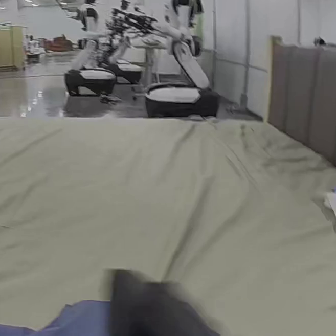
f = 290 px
pixel (227, 189) depth estimate: 67 cm.
pixel (16, 211) to pixel (227, 189) straight line: 45 cm.
depth of pixel (227, 250): 47 cm.
camera-nearest of pixel (19, 194) and pixel (91, 57): Pixel (19, 194).
farther of pixel (16, 211) and pixel (81, 110): Pixel (81, 110).
camera-to-pixel (83, 174) distance: 65 cm.
pixel (83, 174) to pixel (227, 250) dist: 37 cm.
